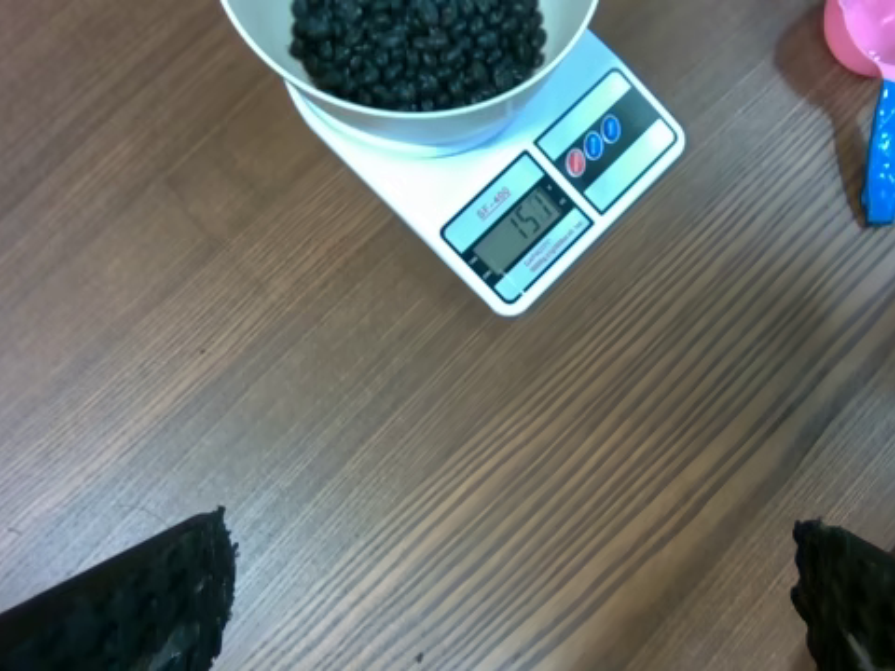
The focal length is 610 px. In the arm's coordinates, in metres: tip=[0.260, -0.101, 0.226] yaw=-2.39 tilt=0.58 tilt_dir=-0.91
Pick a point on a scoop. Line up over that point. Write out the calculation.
Scoop: at (892, 34)
Where the gripper would land: (498, 450)
Gap right in the picture ≈ 0.229 m
Gap up in the picture ≈ 0.248 m
Picture right, in the arm's axes = (cos(yaw), sin(yaw)) = (cos(-2.39), sin(-2.39)) = (-0.731, -0.683)
Picture up, in the arm's axes = (-sin(yaw), cos(yaw)) = (0.683, -0.731)
Move = gap right × picture right + gap up × picture up = 0.229 × (-0.731, -0.683) + 0.248 × (0.683, -0.731) = (0.002, -0.338) m
New position = tip + move = (0.260, -0.101) + (0.002, -0.338) = (0.262, -0.439) m
Length of the move = √(0.002² + (-0.338)²) = 0.338 m
Lined up before the move (within 0.02 m)? 0.338 ≥ 0.02, so no
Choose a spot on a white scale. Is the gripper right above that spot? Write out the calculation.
White scale: at (511, 204)
Where the gripper would land: (498, 450)
Gap right in the picture ≈ 0.003 m
Gap up in the picture ≈ 0.132 m
Picture right, in the arm's axes = (cos(yaw), sin(yaw)) = (cos(-2.39), sin(-2.39)) = (-0.731, -0.683)
Picture up, in the arm's axes = (-sin(yaw), cos(yaw)) = (0.683, -0.731)
Move = gap right × picture right + gap up × picture up = 0.003 × (-0.731, -0.683) + 0.132 × (0.683, -0.731) = (0.088, -0.099) m
New position = tip + move = (0.260, -0.101) + (0.088, -0.099) = (0.348, -0.200) m
Length of the move = √(0.088² + (-0.099)²) = 0.132 m
Lined up (within 0.02 m)? 0.132 ≥ 0.02, so no
